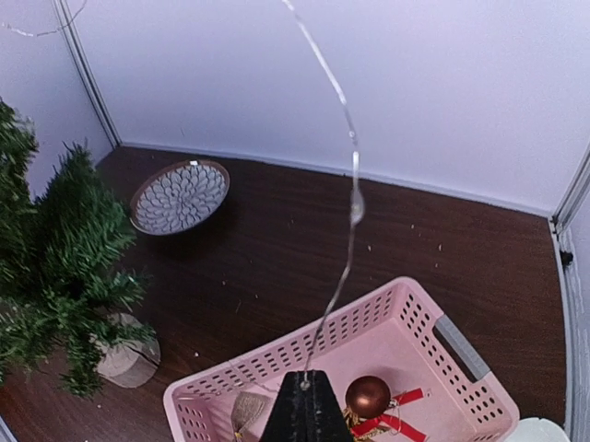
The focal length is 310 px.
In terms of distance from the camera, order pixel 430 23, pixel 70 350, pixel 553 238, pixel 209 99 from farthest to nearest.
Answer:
1. pixel 209 99
2. pixel 553 238
3. pixel 430 23
4. pixel 70 350

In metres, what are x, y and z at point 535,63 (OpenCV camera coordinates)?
(0.356, -0.234, 0.338)

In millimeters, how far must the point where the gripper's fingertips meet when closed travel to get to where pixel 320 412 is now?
26

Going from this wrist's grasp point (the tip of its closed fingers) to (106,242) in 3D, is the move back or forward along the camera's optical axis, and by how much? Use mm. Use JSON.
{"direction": "forward", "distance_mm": 136}

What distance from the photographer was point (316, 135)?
601mm

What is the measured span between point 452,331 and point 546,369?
193mm

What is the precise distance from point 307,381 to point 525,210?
23.63 inches

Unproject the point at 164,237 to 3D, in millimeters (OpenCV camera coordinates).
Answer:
(-244, 34, 531)

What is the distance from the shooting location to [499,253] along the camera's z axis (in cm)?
43.1

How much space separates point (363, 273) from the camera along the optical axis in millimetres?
441

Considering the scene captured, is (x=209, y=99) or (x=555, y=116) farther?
(x=209, y=99)

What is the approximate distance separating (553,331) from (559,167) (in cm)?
29.5

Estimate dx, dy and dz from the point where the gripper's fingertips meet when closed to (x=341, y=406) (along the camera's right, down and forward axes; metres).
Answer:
(0.046, 0.158, 0.216)

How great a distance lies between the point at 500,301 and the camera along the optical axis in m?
0.375

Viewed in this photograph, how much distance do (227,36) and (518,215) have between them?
25.07 inches

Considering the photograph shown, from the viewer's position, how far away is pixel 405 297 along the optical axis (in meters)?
0.339

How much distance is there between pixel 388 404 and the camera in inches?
10.90

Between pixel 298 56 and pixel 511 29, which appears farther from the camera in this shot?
pixel 298 56

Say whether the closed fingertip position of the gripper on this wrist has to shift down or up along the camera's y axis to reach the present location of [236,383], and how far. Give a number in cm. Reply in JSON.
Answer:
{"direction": "down", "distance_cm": 12.9}

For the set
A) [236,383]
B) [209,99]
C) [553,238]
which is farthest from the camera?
[209,99]

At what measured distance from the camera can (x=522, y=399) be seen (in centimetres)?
27.4

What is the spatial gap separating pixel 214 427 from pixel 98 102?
0.890 metres

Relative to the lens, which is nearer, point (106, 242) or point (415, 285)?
point (106, 242)

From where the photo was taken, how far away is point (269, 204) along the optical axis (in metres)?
0.562

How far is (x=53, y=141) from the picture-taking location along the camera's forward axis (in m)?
0.655

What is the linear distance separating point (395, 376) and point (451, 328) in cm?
9.6

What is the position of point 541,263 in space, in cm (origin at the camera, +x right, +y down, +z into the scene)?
(39.8, 7.4, 40.3)
